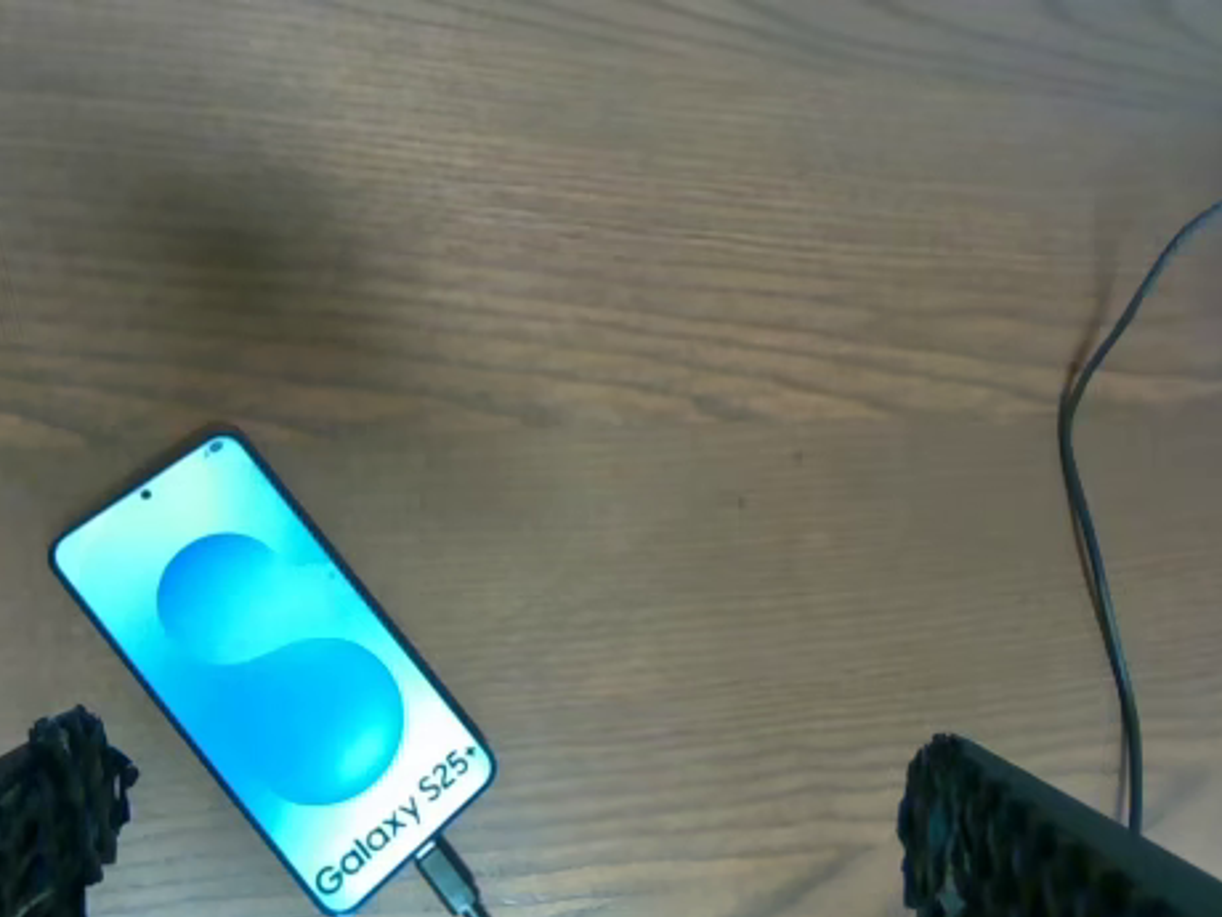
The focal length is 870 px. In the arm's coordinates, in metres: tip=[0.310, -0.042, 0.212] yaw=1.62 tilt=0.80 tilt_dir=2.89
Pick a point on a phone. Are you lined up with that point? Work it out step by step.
Phone: pixel (320, 718)
Where the gripper would land if lowered straight down: (328, 758)
Offset right in the picture: about -0.003 m
Offset up in the picture: about 0.013 m
Picture right, in the arm's axes = (cos(yaw), sin(yaw)) = (cos(1.62), sin(1.62)) = (-0.049, 0.999)
Picture up, in the arm's axes = (-sin(yaw), cos(yaw)) = (-0.999, -0.049)
Move = offset right * picture right + offset up * picture up = -0.003 * (-0.049, 0.999) + 0.013 * (-0.999, -0.049) = (-0.013, -0.004) m
Target = tip + move = (0.310, -0.042) + (-0.013, -0.004) = (0.297, -0.046) m
Length of the move = sqrt((-0.013)^2 + (-0.004)^2) = 0.014 m
Lined up (within 0.02 m)? 0.014 < 0.02, so yes
